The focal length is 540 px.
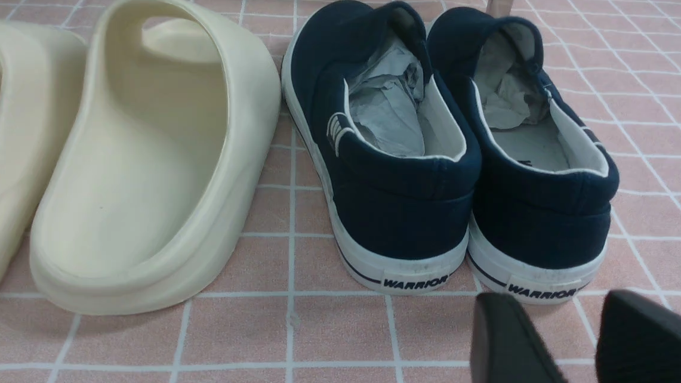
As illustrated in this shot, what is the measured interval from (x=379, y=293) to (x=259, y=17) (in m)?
0.327

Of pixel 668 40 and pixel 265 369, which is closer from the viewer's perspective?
pixel 265 369

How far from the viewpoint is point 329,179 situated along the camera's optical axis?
29.3cm

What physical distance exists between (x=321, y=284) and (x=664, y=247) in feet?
0.661

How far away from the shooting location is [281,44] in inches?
18.43

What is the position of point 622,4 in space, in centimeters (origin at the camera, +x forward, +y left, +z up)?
(58.4, -29.9, 19.9)

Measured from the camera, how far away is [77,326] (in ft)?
0.814

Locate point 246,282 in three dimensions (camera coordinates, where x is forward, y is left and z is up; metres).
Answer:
(0.274, 0.048, -0.046)

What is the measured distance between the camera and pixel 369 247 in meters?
0.260

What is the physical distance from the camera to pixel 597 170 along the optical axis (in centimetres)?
24.7

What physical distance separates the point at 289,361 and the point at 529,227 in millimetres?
125

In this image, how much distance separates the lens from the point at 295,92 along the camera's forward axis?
1.187 feet

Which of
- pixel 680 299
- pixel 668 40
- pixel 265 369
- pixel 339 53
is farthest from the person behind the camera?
pixel 668 40

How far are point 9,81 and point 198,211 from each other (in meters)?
0.119

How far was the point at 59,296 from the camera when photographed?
23.9cm

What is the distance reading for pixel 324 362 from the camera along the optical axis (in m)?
0.243

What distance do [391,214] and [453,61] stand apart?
0.417ft

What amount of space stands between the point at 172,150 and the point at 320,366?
0.526 feet

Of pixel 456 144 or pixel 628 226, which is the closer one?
pixel 456 144

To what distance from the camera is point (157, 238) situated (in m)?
0.267

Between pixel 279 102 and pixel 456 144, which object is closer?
pixel 456 144

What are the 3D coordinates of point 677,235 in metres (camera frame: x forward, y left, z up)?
(0.321, -0.200, -0.026)

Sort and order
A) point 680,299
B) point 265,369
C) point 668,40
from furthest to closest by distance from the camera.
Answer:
point 668,40
point 680,299
point 265,369
